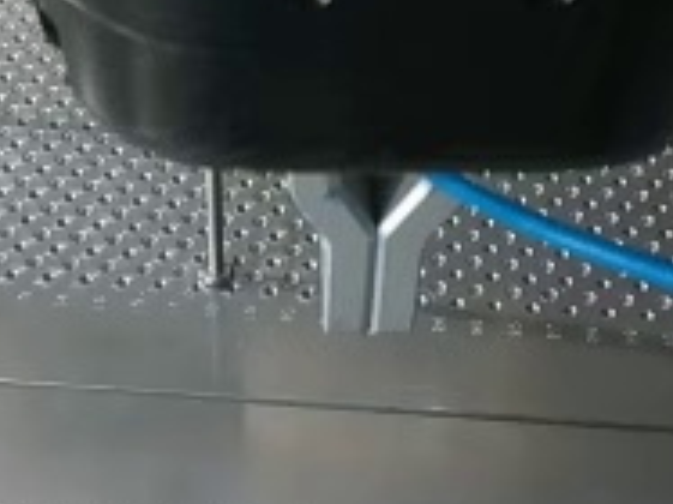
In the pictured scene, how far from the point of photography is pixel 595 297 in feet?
1.963

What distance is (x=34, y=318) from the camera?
0.565m

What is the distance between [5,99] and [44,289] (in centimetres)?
16.0

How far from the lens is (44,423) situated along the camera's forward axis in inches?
20.61

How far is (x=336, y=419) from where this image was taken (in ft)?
1.759

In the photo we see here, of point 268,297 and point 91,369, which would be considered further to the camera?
point 268,297

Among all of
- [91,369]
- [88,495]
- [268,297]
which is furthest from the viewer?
[268,297]

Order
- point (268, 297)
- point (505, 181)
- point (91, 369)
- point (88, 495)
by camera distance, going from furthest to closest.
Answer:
point (505, 181) → point (268, 297) → point (91, 369) → point (88, 495)

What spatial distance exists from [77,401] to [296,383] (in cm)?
10.9

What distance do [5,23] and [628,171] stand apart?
1.361ft

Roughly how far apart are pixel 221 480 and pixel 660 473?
0.679ft

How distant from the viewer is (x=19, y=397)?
0.532 m

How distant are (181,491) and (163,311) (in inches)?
4.19

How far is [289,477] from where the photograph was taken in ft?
1.683

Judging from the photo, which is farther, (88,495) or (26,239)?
(26,239)

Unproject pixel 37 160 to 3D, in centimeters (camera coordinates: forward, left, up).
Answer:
(64.1, 17.7, 5.4)

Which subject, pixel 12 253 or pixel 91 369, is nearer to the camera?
pixel 91 369

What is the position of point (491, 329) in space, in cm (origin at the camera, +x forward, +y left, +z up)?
(57.9, -8.1, -4.1)

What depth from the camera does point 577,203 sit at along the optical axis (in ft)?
2.113

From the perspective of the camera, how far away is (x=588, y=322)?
58.6 cm

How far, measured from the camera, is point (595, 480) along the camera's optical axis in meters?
0.523

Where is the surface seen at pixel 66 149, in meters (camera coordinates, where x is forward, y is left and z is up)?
(0.649, 0.162, 0.062)

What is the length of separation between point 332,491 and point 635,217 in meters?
0.253
